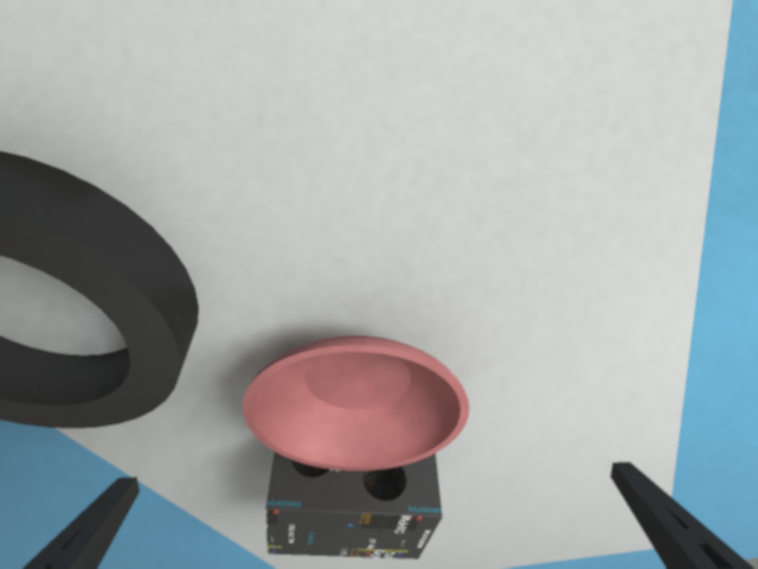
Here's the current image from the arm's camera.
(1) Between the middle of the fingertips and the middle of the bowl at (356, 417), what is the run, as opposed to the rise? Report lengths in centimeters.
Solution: 6.0 centimetres
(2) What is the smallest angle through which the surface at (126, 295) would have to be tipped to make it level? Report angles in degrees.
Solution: 0°
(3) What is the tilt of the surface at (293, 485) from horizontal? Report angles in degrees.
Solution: 90°
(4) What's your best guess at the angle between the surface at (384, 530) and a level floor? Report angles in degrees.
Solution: 0°
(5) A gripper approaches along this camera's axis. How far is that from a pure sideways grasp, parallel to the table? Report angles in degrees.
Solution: 47°
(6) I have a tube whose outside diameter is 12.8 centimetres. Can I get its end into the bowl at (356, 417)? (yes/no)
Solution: no
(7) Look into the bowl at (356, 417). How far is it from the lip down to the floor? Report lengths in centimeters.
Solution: 1.8 centimetres
